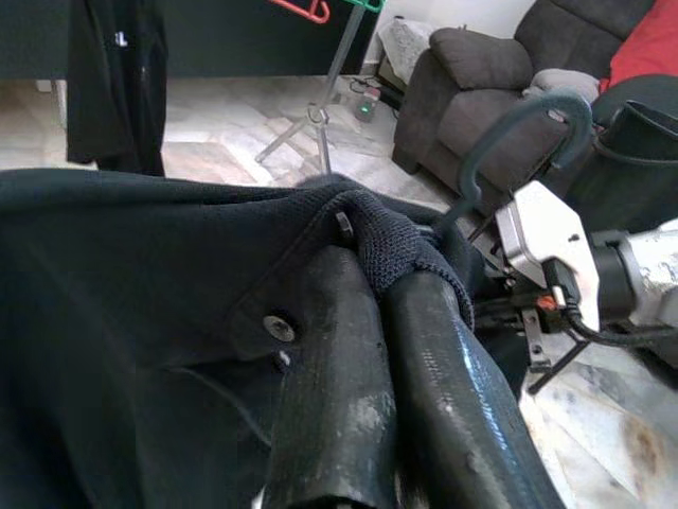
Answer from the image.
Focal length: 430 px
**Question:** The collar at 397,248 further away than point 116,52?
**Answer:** no

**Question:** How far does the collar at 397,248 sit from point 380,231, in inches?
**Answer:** 0.2 in

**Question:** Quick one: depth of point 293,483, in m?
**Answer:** 0.060 m

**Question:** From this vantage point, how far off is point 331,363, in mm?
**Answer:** 60 mm

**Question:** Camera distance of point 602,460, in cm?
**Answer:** 96.1 cm

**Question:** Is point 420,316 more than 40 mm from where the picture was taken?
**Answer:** yes

